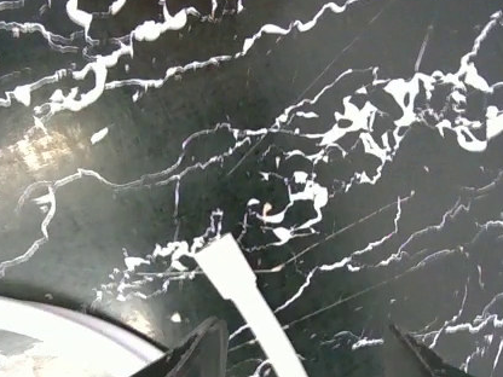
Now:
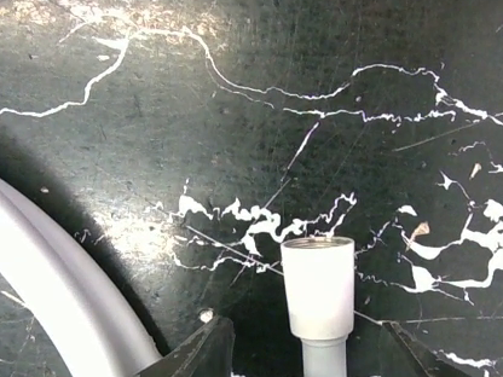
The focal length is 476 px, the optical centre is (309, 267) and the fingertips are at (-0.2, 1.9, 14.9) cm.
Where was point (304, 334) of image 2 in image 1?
[230, 294]
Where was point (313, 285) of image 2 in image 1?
[222, 269]
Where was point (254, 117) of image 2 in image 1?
[142, 196]
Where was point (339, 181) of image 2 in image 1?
[207, 206]
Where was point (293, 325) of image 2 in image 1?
[222, 295]
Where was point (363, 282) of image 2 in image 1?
[251, 253]
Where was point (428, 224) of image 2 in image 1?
[268, 203]
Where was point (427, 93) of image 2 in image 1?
[228, 135]
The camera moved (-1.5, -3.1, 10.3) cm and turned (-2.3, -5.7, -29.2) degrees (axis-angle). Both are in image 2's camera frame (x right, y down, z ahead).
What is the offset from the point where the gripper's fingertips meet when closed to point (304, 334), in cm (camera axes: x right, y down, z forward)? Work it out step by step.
Match in image 1: (230, 294)
Lens distortion: small
With the camera's turn undone = (230, 294) rotated by (2.3, 5.7, 29.2) degrees = (278, 246)
Disparity in y = 246 - 334 = -88 px
Pixels from centre = 246 - 267 = -21 px
Depth = (focal length · move down - pixels from centre · move ahead) / disparity = (476 · (-3.1) - (-21) · 10.3) / (-88) = (-1475.6 - (-216.3)) / (-88) = -1259.3 / (-88) = 14.3 cm
Right of the camera = (x - centre x) · depth / focal length = (304 - 309) · 14.3 / 476 = -0.2 cm
Down from the camera = (y - centre y) · depth / focal length = (334 - 267) · 14.3 / 476 = 2.0 cm
From the fingertips = (right, down, depth) - fingertips = (-0.2, 2.0, 14.3) - (-0.2, 1.9, 14.9) = (0.0, 0.1, -0.6) cm
Between the fingers? yes
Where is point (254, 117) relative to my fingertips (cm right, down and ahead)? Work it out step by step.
Match in image 1: (142, 196)
Lens distortion: small
With the camera's turn undone = (142, 196) rotated by (2.3, 5.7, 29.2) degrees = (249, 119)
Disparity in x = 249 - 254 = -5 px, too small to triangulate
Depth ≈ 14.9 cm
Right of the camera = (x - centre x) · depth / focal length = (254 - 309) · 14.9 / 476 = -1.7 cm
Down from the camera = (y - centre y) · depth / focal length = (117 - 267) · 14.9 / 476 = -4.7 cm
From the fingertips = (right, down, depth) - fingertips = (-1.7, -4.7, 14.9) - (-0.2, 1.9, 14.9) = (-1.5, -6.6, 0.0) cm
Between the fingers? no
